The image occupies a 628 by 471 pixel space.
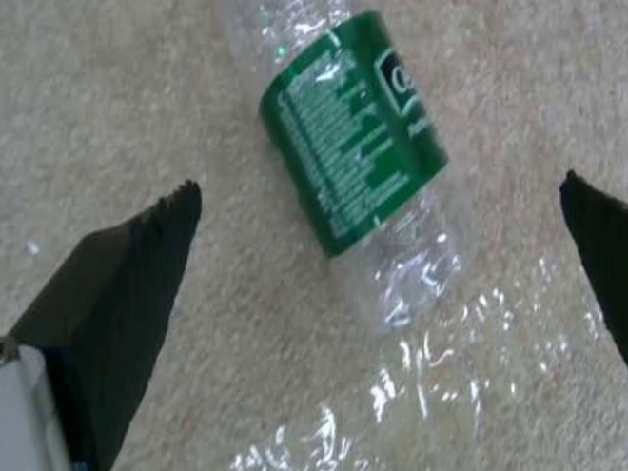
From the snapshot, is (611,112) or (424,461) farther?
(611,112)

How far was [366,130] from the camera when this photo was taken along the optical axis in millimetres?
172

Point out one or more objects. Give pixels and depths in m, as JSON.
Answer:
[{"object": "bottle", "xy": [339, 134], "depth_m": 0.172}]

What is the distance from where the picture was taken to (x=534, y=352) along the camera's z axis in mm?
233

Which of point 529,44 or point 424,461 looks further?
point 529,44

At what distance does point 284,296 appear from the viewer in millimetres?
204

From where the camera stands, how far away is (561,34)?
268mm

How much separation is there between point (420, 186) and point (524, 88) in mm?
124

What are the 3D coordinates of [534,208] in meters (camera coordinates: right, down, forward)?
(0.120, -0.011, 0.245)

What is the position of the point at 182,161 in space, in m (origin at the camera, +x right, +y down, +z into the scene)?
(-0.055, -0.024, 0.201)

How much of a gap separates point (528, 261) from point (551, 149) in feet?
0.17

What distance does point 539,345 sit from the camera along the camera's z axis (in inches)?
9.23

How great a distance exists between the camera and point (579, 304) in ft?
0.80

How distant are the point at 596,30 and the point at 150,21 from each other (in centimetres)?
26.0

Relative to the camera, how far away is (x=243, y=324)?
19.8 cm

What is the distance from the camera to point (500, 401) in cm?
22.5

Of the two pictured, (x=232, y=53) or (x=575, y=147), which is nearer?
(x=232, y=53)

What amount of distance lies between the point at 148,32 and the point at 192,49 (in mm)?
19
